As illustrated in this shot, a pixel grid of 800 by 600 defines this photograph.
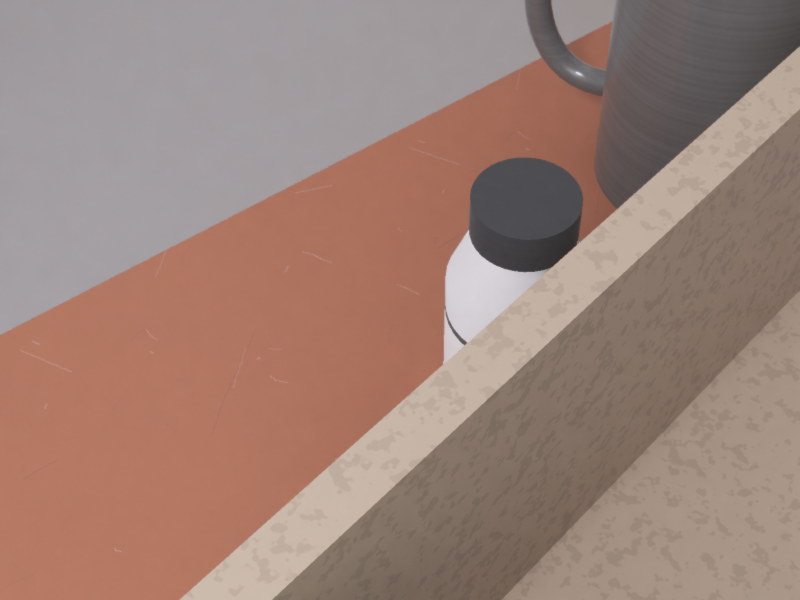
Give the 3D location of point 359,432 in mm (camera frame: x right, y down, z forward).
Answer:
(-13, 43, 449)

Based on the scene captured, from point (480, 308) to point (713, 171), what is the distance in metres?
0.07

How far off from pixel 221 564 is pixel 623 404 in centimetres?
15.0

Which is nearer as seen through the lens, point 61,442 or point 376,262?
point 61,442

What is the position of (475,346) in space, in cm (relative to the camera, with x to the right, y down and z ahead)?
(1.8, 1.1, 32.1)

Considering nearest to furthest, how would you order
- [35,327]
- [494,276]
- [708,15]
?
[494,276] → [708,15] → [35,327]

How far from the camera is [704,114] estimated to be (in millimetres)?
454

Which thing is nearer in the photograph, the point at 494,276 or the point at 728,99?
the point at 494,276

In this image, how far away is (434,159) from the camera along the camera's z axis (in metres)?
0.53

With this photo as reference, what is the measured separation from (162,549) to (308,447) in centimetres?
5.7

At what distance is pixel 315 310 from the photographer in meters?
0.48

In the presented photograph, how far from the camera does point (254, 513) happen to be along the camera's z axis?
1.414 ft

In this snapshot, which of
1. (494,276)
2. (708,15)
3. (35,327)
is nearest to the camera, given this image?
(494,276)

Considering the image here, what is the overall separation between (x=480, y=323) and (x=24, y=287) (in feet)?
3.50

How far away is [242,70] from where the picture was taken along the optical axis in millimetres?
1568

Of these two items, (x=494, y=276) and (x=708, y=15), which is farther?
(x=708, y=15)

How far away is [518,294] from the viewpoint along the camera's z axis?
37.2cm

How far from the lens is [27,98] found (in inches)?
60.76

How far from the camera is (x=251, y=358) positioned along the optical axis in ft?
1.54

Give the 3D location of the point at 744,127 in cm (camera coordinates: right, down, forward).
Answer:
(9.1, -4.6, 36.5)

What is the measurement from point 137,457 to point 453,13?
1.25m

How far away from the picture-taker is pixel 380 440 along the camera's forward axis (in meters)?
0.30

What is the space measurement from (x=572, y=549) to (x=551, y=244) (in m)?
0.11
